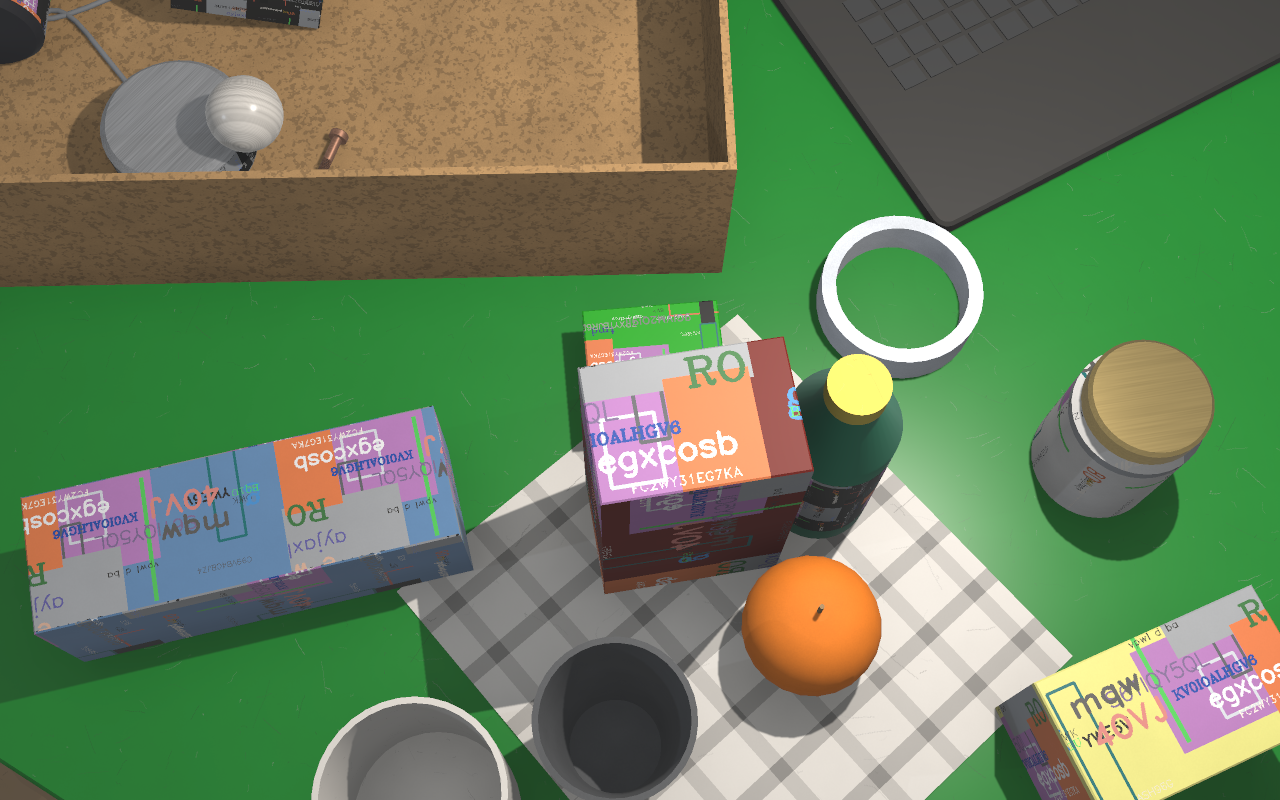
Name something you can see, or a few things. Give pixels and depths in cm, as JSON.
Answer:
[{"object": "ball", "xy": [244, 113], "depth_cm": 79.4}, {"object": "bottle", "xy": [846, 441], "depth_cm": 67.2}]

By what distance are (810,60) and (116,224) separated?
0.427 metres

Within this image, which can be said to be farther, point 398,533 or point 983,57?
point 983,57

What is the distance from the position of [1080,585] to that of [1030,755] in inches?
4.09

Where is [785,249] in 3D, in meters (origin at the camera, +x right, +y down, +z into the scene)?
(0.087, -0.090, 0.856)

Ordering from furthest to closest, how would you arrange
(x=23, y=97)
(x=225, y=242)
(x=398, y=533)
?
1. (x=23, y=97)
2. (x=225, y=242)
3. (x=398, y=533)

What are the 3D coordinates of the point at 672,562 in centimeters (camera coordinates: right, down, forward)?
(1.7, 8.3, 73.8)

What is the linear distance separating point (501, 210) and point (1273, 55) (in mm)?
497

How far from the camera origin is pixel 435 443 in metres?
0.732

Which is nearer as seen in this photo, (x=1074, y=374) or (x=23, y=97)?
(x=1074, y=374)

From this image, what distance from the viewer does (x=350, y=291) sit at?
842mm

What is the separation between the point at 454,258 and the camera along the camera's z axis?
2.698ft

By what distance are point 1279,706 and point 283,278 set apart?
57.8 centimetres

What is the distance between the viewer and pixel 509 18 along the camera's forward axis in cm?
90.8

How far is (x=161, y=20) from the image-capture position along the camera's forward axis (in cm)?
90.4

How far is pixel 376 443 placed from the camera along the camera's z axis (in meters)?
0.732

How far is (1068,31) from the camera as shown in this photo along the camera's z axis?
89.9cm

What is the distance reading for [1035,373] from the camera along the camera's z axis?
82.9cm
